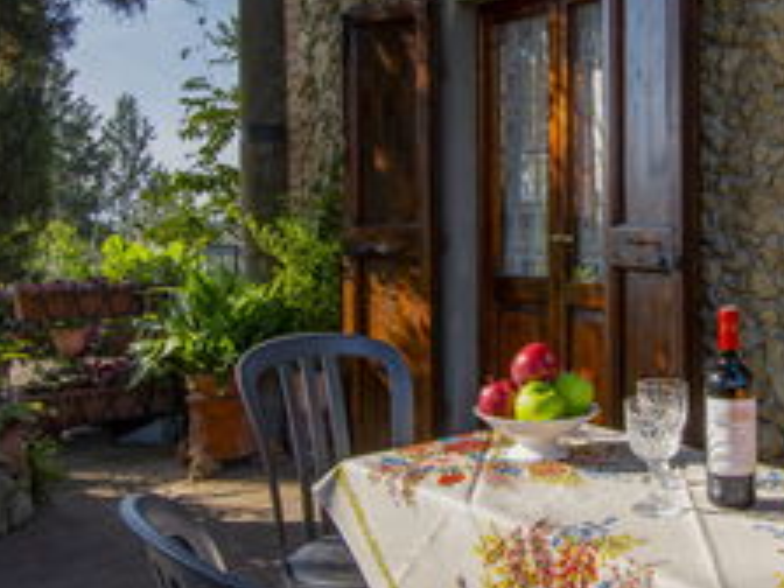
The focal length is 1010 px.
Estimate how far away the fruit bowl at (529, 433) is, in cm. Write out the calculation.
Endpoints: (478, 417), (593, 414)
Actual size ≈ 21.3 cm
Size in the image = √((593 - 478)² + (417 - 414)²) = 115 px
Distance = focal length · actual size / size in the image = 1010 · 21.3 / 115 = 187.1 cm
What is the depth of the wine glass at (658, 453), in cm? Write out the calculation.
Endpoints: (655, 378), (655, 518)
Actual size ≈ 23.1 cm
Size in the image = 518 - 378 = 140 px
Distance = focal length · actual size / size in the image = 1010 · 23.1 / 140 = 166.7 cm
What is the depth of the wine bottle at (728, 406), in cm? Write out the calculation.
Endpoints: (729, 304), (729, 508)
Actual size ≈ 31.0 cm
Size in the image = 508 - 304 = 204 px
Distance = focal length · actual size / size in the image = 1010 · 31.0 / 204 = 153.5 cm
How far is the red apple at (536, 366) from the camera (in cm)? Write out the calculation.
Endpoints: (508, 367), (559, 367)
Actual size ≈ 9.9 cm
Size in the image = 559 - 508 = 51 px
Distance = focal length · actual size / size in the image = 1010 · 9.9 / 51 = 196.1 cm
